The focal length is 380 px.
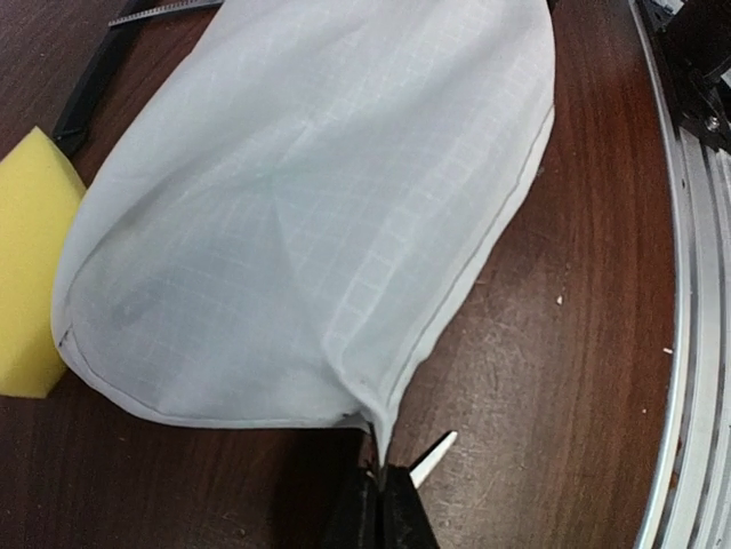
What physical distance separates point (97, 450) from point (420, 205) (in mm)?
140

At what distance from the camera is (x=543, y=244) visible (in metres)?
0.151

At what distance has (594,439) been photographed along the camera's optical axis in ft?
0.427

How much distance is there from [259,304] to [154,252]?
0.042 m

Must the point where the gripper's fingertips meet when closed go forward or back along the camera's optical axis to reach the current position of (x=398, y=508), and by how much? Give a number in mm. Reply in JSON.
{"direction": "back", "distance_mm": 22}

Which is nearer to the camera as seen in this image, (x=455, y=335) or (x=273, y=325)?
(x=273, y=325)

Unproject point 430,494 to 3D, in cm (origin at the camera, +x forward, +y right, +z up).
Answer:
(11.9, 1.9, -7.2)

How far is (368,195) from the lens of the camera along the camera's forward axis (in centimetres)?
9.5

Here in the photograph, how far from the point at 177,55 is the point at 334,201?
0.499 feet

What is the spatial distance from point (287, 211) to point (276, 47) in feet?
0.163

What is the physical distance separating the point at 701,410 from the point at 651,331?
0.056 metres

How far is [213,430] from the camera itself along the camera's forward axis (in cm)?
11.7

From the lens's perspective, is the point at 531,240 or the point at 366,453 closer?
the point at 366,453

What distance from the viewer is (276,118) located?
4.06 inches

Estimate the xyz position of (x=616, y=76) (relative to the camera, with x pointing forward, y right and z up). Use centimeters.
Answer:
(20.0, 16.4, 14.3)

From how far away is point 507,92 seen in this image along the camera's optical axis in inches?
3.82

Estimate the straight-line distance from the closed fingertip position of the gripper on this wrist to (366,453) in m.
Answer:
0.029

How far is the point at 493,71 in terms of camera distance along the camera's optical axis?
98 mm

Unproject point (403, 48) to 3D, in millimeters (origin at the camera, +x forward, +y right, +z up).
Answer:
(100, 8, 71)

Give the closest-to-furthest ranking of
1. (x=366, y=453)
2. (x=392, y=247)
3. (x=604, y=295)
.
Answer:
(x=392, y=247) < (x=366, y=453) < (x=604, y=295)

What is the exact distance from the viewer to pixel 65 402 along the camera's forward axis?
0.110 meters

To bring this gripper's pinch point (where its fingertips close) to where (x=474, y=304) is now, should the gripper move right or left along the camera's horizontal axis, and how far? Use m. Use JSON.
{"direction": "right", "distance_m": 0.036}

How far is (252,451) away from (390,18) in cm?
14.5

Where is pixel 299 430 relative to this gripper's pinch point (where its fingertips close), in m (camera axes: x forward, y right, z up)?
(0.028, -0.026, 0.005)

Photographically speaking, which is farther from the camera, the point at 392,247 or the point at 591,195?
the point at 591,195

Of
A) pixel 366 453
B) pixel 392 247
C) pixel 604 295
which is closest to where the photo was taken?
pixel 392 247

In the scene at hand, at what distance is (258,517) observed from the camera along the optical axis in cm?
11.0
